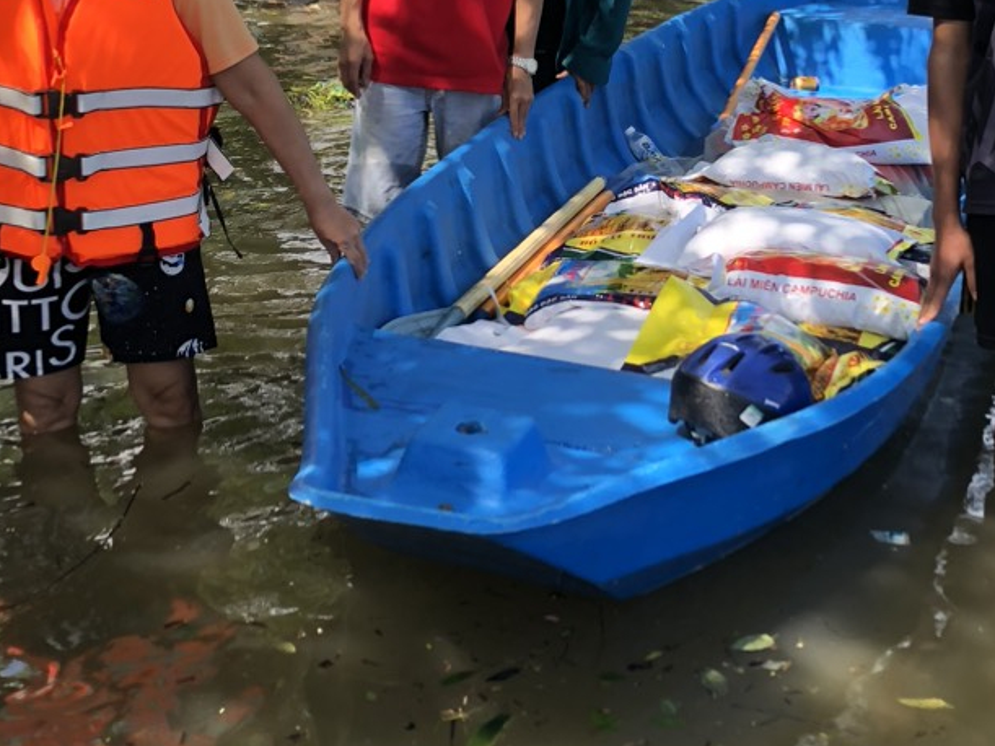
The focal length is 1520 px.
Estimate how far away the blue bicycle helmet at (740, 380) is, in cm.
331.2
